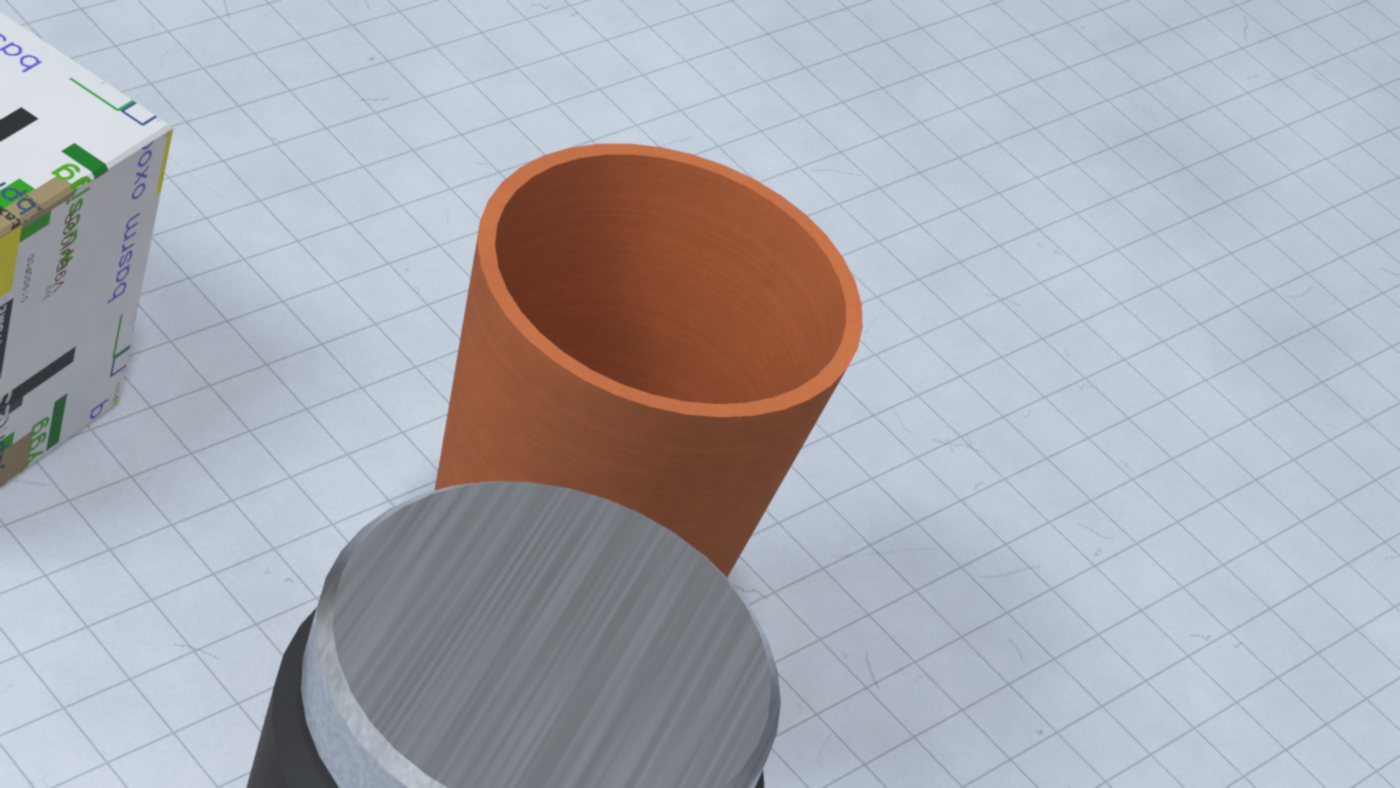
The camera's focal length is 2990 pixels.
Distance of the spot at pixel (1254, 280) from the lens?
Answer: 749 mm
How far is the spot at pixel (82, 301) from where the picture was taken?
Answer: 572 mm
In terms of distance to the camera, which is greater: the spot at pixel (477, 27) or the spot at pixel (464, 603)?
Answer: the spot at pixel (477, 27)
